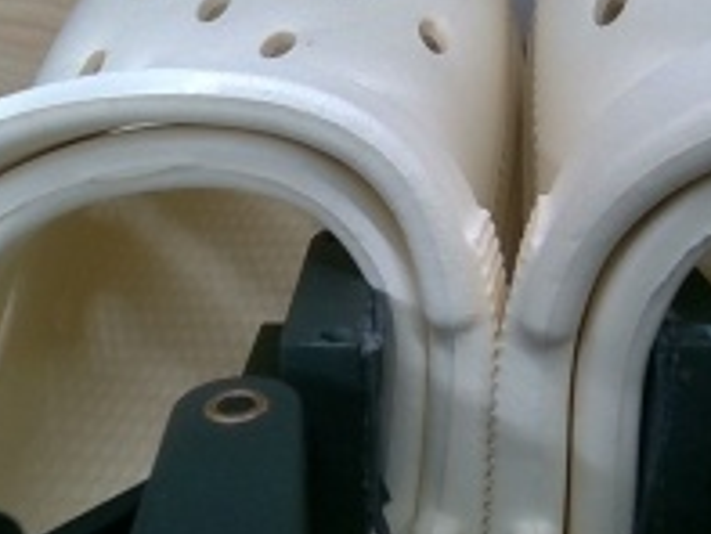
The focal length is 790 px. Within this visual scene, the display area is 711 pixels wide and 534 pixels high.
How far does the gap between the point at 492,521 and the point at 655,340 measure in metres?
0.027

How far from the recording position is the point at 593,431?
0.263 ft

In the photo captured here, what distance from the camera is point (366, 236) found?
0.088 m

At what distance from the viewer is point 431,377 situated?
8.7 centimetres

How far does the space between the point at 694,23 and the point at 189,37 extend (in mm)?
79

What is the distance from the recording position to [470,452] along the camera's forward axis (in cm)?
8.6

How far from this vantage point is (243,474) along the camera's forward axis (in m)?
0.065

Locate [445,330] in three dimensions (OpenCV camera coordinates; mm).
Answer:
(10, 7, 84)

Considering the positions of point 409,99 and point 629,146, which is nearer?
point 629,146

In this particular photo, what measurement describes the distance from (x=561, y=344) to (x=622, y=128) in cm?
2.3

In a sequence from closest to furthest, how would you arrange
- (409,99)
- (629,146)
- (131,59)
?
(629,146)
(409,99)
(131,59)

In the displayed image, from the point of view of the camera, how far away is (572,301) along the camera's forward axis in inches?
3.03

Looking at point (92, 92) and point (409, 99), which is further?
point (409, 99)

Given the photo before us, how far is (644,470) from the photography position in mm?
80

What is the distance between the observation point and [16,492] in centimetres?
15.9

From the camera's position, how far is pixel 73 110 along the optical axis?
8.5cm

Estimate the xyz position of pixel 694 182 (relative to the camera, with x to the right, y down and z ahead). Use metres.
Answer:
(0.031, -0.008, 0.070)

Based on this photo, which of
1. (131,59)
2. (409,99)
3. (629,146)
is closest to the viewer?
(629,146)

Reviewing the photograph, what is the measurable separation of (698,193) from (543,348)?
0.022 metres

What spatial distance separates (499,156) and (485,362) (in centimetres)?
5.3

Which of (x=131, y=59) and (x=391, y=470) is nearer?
(x=391, y=470)

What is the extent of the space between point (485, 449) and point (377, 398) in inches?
0.53

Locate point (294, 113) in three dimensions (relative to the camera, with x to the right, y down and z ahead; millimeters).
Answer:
(-6, -16, 84)
